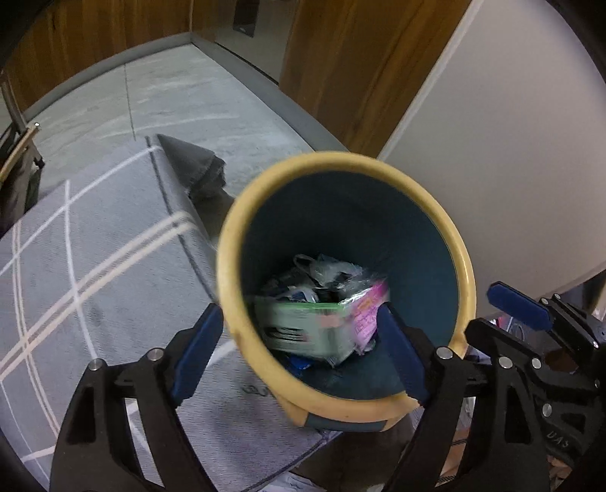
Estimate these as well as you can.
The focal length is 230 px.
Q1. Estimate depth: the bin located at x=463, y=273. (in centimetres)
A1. 20.9

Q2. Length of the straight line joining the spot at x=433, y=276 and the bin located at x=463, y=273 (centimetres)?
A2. 4.6

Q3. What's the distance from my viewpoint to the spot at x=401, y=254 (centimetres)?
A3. 29.8

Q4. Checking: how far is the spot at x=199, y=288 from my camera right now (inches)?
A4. 6.9

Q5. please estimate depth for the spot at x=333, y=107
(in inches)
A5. 17.9

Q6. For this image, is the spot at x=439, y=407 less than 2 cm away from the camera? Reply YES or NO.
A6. NO

